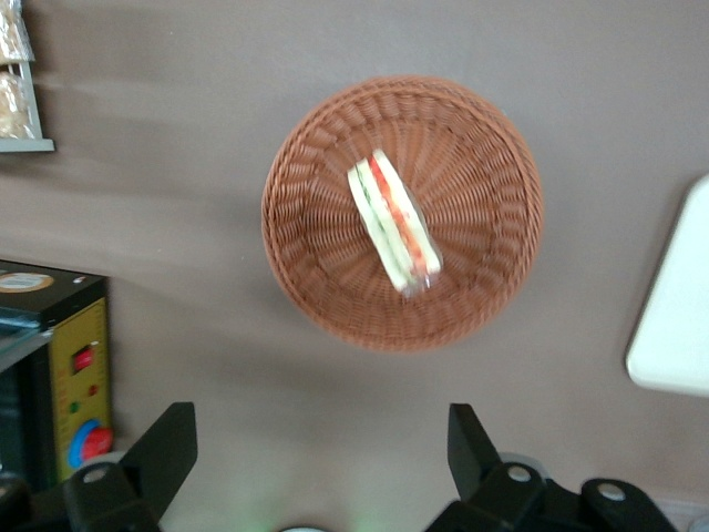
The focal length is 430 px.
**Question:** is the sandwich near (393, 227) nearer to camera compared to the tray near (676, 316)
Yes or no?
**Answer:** yes

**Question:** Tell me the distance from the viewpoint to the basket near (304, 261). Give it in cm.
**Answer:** 50.3 centimeters

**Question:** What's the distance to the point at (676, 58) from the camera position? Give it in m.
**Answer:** 0.446 meters

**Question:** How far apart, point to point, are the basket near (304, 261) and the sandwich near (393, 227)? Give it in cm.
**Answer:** 13.7 centimeters

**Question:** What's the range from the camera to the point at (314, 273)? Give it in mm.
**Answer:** 510 millimeters

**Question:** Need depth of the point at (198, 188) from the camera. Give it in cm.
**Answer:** 50.5 centimeters

